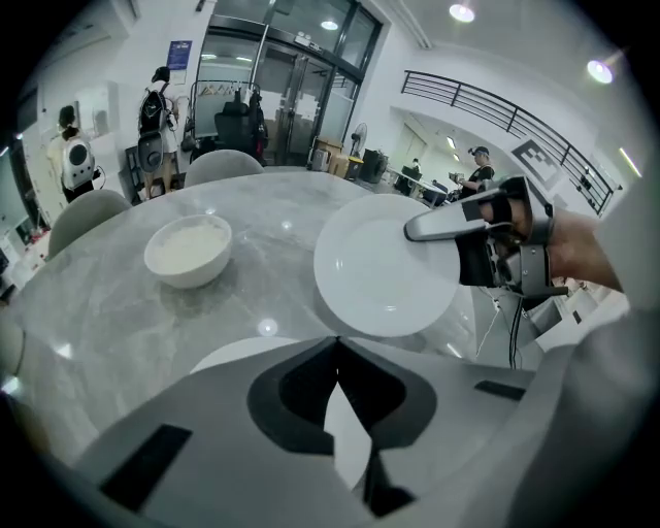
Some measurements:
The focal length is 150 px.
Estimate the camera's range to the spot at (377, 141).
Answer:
362.1 centimetres
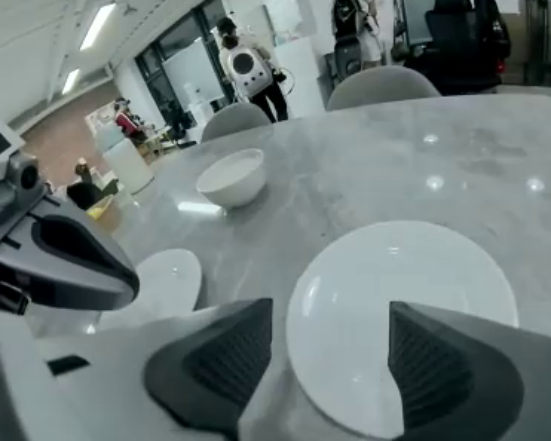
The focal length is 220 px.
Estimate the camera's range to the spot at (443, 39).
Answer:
118.4 centimetres
